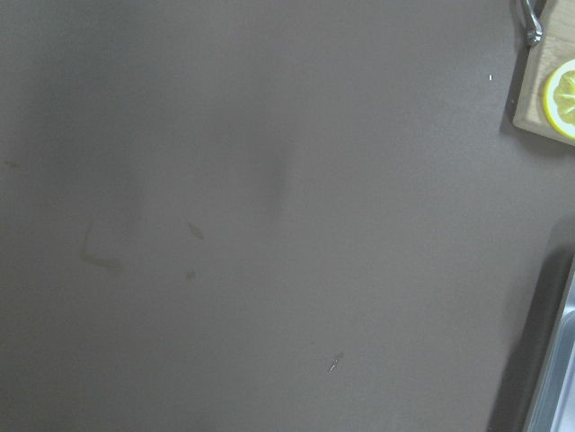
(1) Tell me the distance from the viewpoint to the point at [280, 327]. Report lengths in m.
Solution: 0.285 m
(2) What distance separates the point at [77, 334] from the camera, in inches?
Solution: 10.8 in
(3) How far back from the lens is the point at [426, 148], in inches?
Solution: 11.8 in
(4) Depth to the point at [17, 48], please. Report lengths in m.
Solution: 0.280 m
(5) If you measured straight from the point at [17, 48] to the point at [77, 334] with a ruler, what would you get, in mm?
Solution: 196 mm
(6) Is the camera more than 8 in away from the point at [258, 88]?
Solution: Yep
